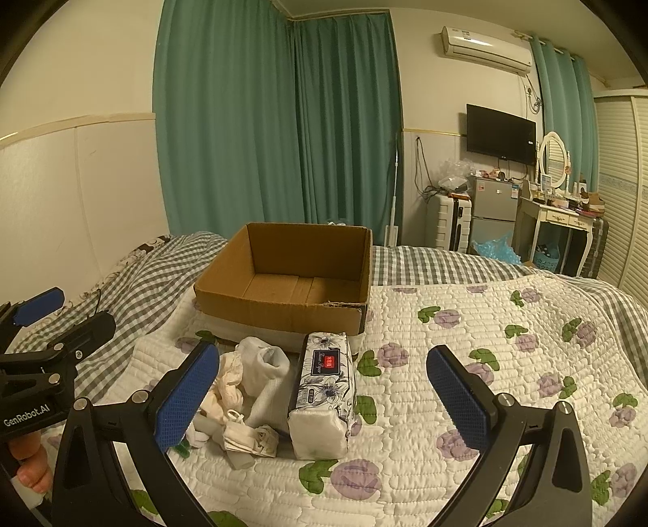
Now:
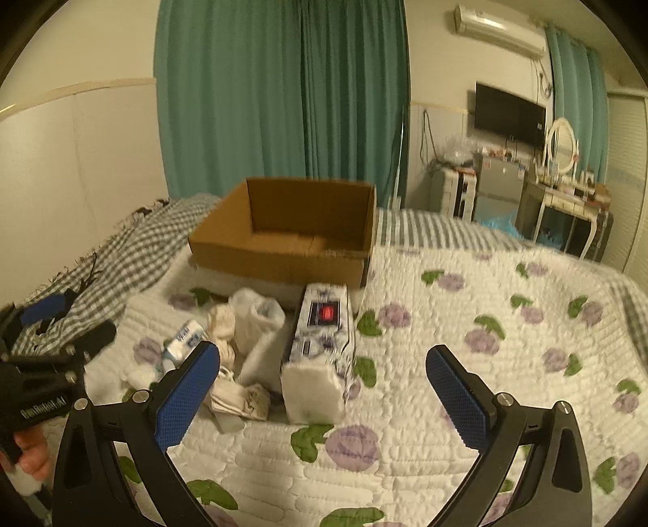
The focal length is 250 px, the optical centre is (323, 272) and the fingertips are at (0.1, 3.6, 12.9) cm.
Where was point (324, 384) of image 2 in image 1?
[327, 427]
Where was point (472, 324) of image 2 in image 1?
[467, 358]
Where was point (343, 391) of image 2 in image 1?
[345, 432]
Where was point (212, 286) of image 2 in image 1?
[218, 332]
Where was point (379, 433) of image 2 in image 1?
[380, 465]
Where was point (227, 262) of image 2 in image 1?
[232, 311]
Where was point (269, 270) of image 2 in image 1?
[272, 319]
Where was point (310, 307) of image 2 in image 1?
[312, 357]
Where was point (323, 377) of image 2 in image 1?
[326, 421]
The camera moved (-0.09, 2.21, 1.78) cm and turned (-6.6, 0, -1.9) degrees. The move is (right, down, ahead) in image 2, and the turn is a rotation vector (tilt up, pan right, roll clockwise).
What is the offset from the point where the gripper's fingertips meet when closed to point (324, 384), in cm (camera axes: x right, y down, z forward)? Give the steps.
Match in image 1: (327, 427)
Lens distortion: too large to triangulate
Depth ~ 16.6 cm
Right of the camera ~ 0.1 cm
Down from the camera ~ 8.0 cm
From the fingertips = (right, down, depth) - fingertips = (0.1, 8.0, 16.6) - (0.1, 3.6, 12.9) = (0.0, 4.4, 3.7) cm
If I closed now, would that point be between the fingertips? no
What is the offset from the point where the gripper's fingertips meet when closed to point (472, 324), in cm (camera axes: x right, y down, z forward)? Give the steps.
Match in image 1: (467, 358)
Lens distortion: too large to triangulate
Depth ~ 27.7 cm
Right of the camera ~ 19.4 cm
Down from the camera ~ 6.8 cm
From the fingertips = (right, down, depth) - fingertips = (19.4, 6.8, 27.7) - (0.1, 3.6, 12.9) = (19.3, 3.2, 14.8) cm
If I closed now, would that point be between the fingertips? no
